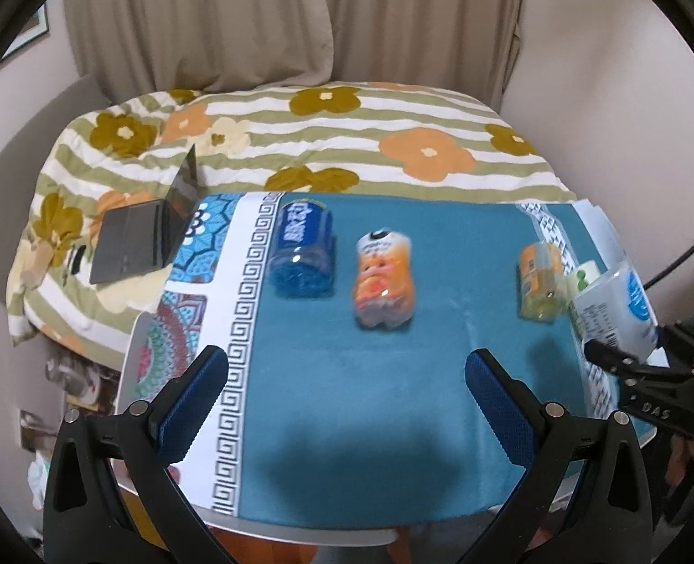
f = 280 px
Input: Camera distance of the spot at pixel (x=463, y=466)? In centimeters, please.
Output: ~20.7 centimeters.
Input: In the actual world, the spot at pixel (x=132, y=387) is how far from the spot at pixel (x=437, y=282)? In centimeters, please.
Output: ~35.7 centimeters.
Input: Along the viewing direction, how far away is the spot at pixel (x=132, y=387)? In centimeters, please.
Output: ~21.3 centimeters.
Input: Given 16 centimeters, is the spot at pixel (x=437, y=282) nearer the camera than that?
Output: Nope.
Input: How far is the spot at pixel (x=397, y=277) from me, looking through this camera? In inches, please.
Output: ~9.8 inches.
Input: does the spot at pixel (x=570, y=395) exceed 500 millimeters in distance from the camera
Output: Nope.
